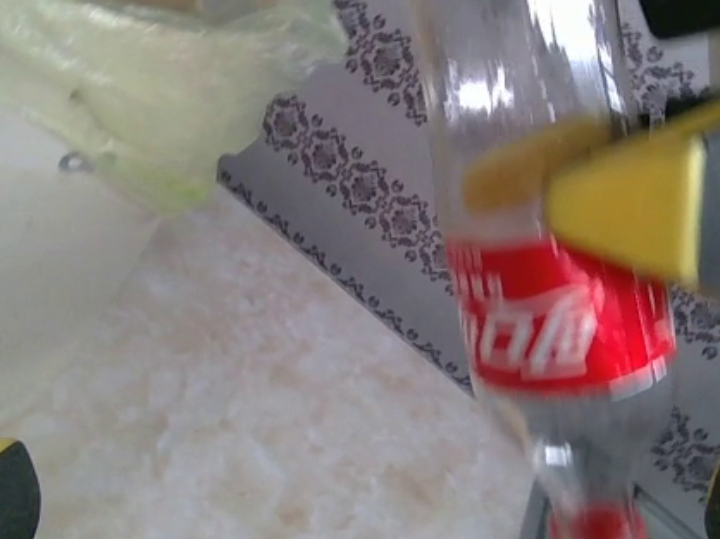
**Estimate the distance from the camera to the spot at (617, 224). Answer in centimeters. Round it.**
17

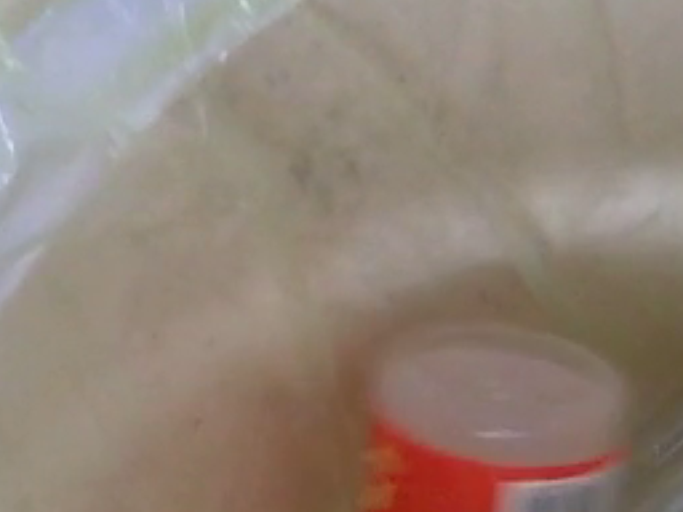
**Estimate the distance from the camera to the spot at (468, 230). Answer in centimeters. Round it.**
23

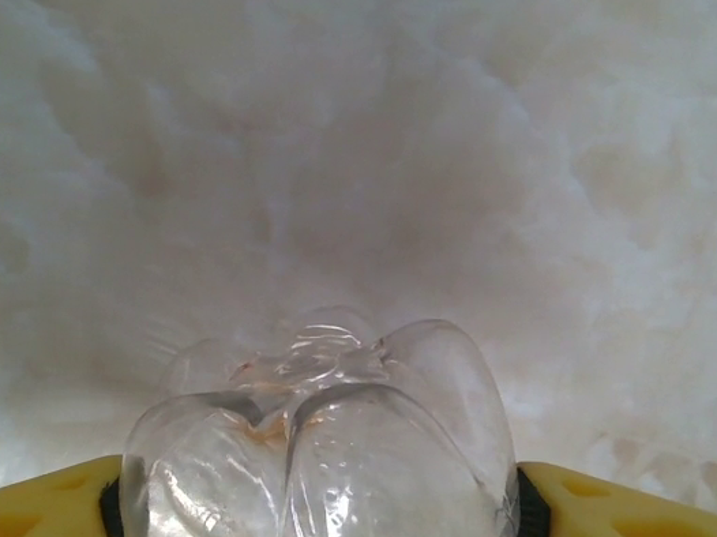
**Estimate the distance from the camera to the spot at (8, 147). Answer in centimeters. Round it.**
9

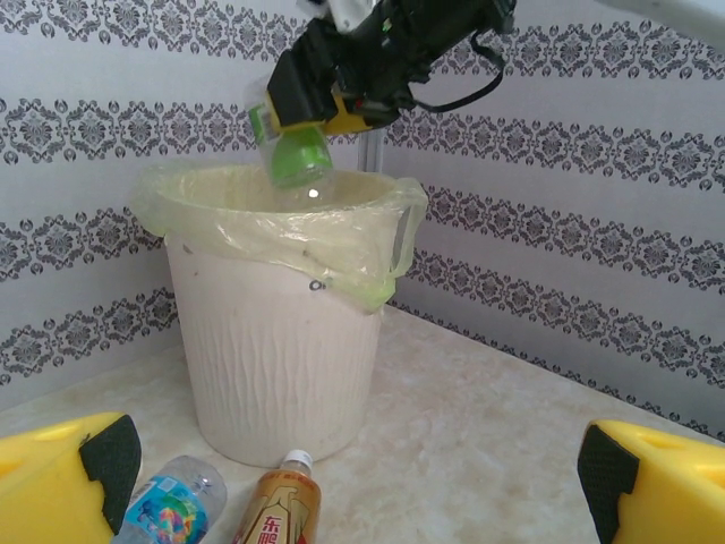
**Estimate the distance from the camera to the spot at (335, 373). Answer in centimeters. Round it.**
46

